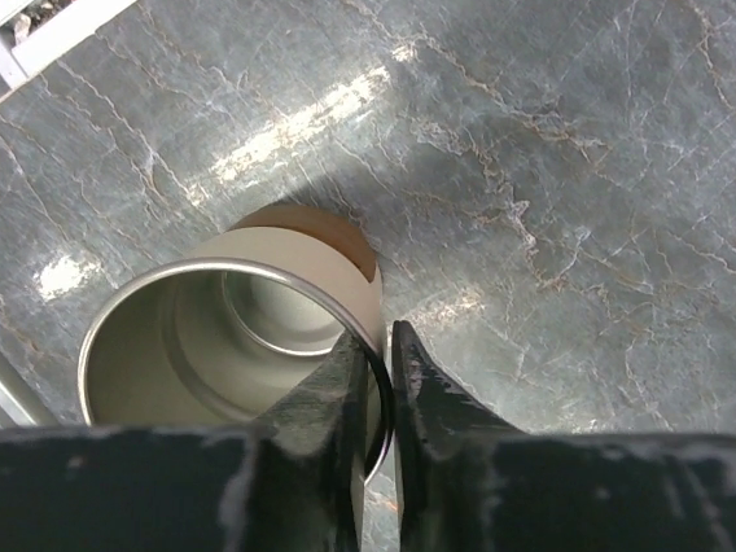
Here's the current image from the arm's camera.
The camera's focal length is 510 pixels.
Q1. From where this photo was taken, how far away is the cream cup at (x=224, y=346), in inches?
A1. 6.9

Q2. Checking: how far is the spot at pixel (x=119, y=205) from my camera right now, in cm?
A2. 19.9

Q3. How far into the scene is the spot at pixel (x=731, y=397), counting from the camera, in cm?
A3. 19.8

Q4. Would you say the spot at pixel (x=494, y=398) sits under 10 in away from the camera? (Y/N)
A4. Y.

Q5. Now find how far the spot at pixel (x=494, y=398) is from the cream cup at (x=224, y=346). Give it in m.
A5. 0.111

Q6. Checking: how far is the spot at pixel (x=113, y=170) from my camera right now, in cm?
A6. 19.4

